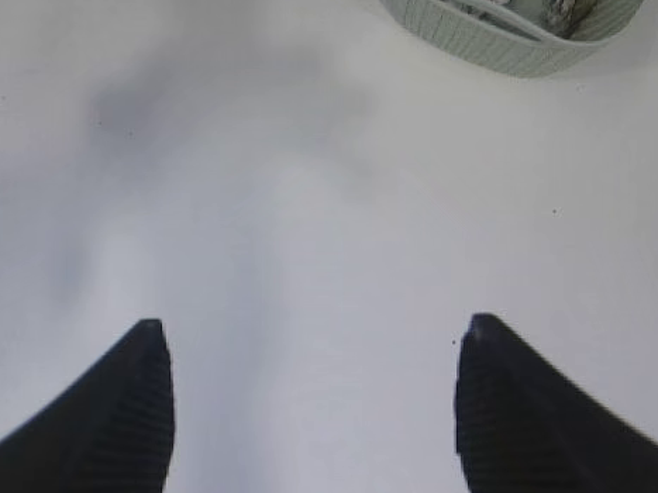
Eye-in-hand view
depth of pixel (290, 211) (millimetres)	439
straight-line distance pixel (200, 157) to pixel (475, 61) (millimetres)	191
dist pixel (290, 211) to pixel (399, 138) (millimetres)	86
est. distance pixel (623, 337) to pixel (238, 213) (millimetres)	252
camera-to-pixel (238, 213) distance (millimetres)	437
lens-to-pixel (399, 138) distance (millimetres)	448
